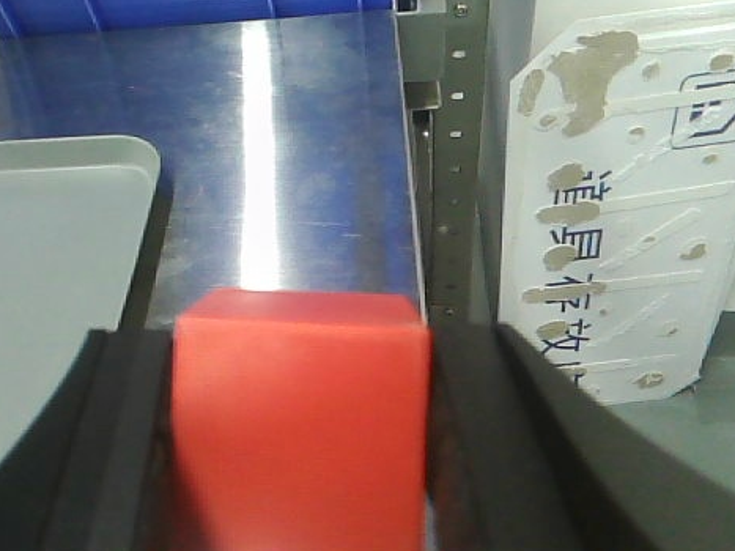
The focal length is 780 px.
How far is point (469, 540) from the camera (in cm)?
8.2
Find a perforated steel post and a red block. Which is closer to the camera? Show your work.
Perforated steel post: at (469, 55), depth ≈ 77.6 cm
Red block: at (299, 424), depth ≈ 10.0 cm
Depths: 10.0 < 77.6
Answer: red block
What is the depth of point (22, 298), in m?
0.402
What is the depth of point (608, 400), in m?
1.220
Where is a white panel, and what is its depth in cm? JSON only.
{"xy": [642, 197], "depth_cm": 95.1}
